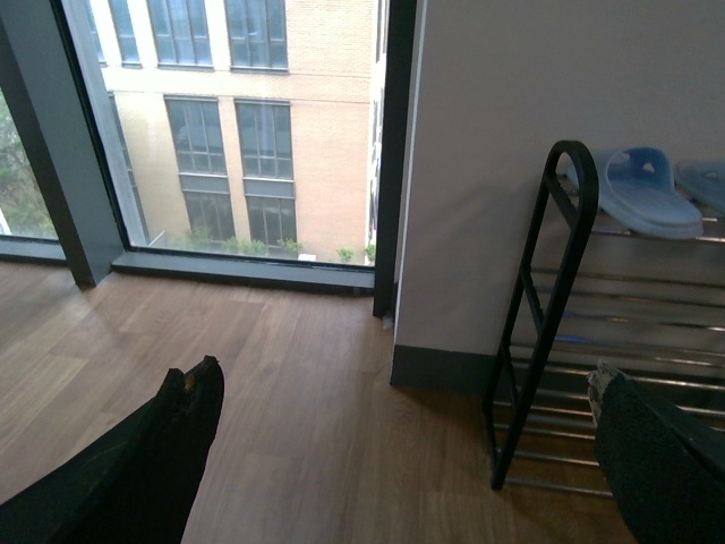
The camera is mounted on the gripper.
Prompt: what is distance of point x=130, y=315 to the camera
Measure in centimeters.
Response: 109.0 cm

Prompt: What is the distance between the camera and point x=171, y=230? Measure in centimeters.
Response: 126.2 cm

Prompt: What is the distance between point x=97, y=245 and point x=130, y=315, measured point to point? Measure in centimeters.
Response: 27.4 cm

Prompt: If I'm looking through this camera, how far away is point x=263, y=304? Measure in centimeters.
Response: 111.0 cm

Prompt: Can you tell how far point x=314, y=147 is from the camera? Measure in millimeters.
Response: 1050 mm

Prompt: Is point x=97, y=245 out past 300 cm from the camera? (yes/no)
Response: no

